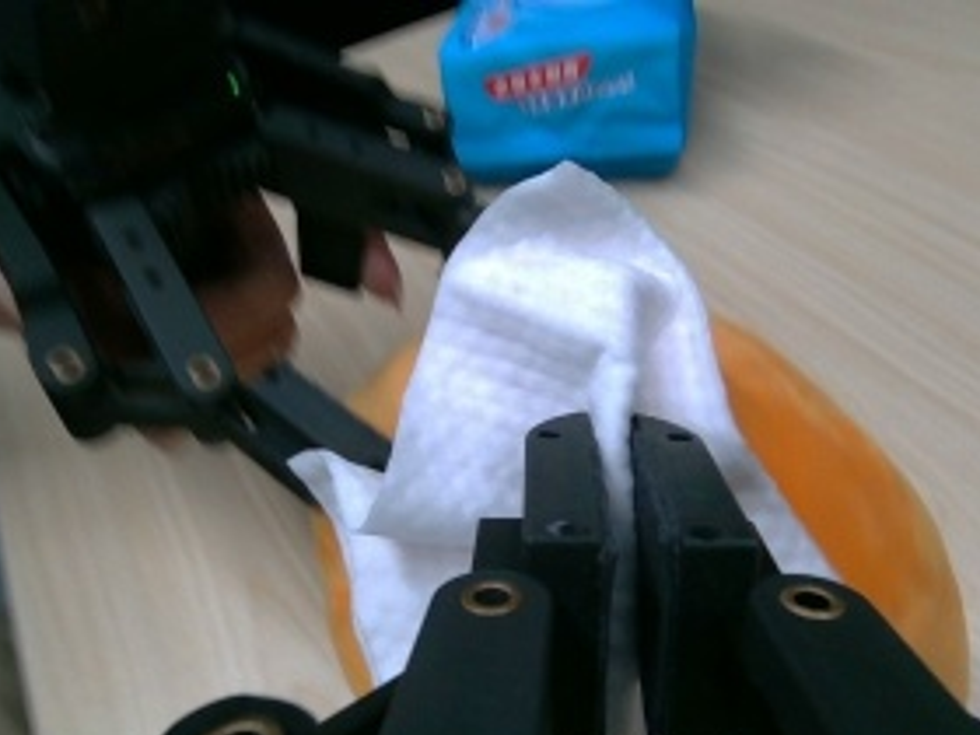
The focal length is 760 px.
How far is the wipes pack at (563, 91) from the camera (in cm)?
33.7
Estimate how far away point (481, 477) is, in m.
0.118
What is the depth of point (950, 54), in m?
0.413
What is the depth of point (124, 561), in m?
0.248
